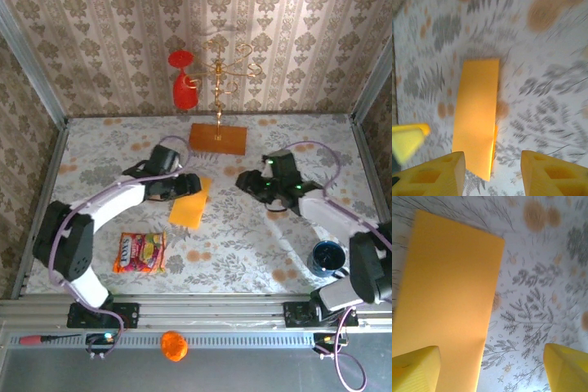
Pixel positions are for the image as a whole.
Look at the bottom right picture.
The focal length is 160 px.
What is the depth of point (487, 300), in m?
0.193
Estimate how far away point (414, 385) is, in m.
0.065
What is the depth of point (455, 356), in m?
0.176
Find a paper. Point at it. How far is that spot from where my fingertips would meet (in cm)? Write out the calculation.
Where the fingertips would meet: at (492, 352), depth ≈ 9.4 cm
Paper: at (447, 298), depth ≈ 17.0 cm
Forward = object depth - fingertip depth = 17.0 - 9.4 = 7.6 cm
Right of the fingertips ≈ -4.6 cm
Down from the fingertips ≈ -3.0 cm
Total distance = √(forward² + right² + down²) = √(7.6² + (-4.6)² + (-3.0)²) = 9.4 cm
